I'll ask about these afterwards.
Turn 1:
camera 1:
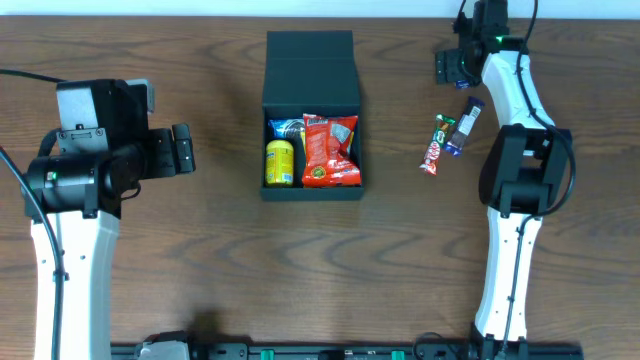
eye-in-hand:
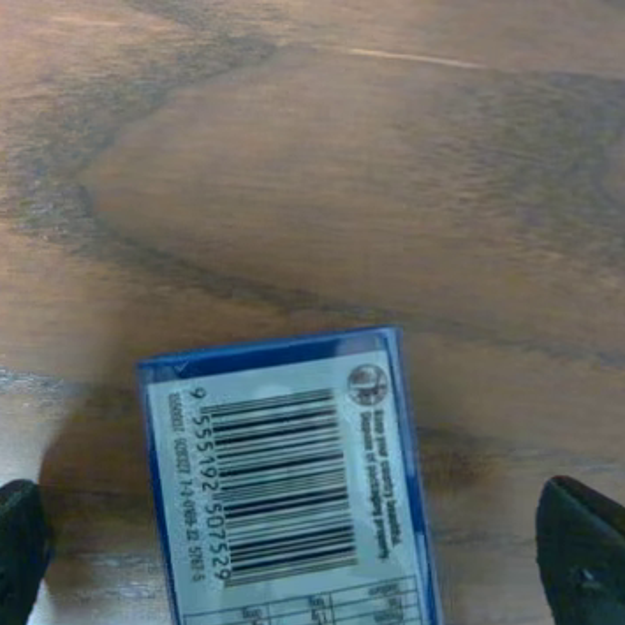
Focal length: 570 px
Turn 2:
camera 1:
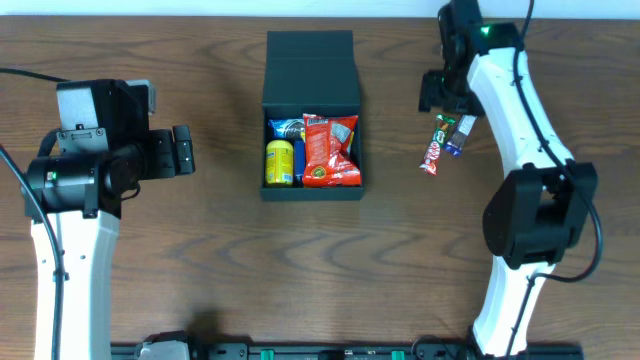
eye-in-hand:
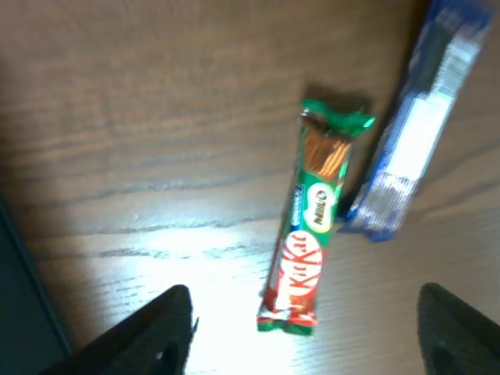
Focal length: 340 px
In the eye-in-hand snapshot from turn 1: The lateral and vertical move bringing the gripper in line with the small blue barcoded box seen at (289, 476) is 0.1cm to the right and 1.7cm up.
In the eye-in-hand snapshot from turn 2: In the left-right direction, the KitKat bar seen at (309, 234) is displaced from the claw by 0.4cm to the right.
